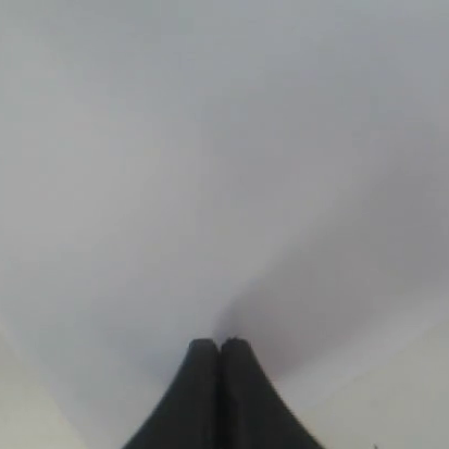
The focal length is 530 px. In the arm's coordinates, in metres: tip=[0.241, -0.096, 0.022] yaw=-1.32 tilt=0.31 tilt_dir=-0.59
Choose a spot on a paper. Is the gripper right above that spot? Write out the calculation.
Paper: at (294, 176)
Going straight down, the gripper lands at: (208, 363)
Offset right in the picture: about 0.022 m
Offset up in the picture: about 0.044 m
Picture right, in the arm's axes = (cos(yaw), sin(yaw)) = (cos(-1.32), sin(-1.32)) = (0.248, -0.969)
Picture up, in the arm's axes = (-sin(yaw), cos(yaw)) = (0.969, 0.248)
Move = offset right * picture right + offset up * picture up = 0.022 * (0.248, -0.969) + 0.044 * (0.969, 0.248) = (0.048, -0.010) m
Target = tip + move = (0.241, -0.096) + (0.048, -0.010) = (0.289, -0.106) m
Distance to move = sqrt(0.048^2 + (-0.010)^2) = 0.049 m
Lined up (within 0.02 m)? 0.049 >= 0.02, so no
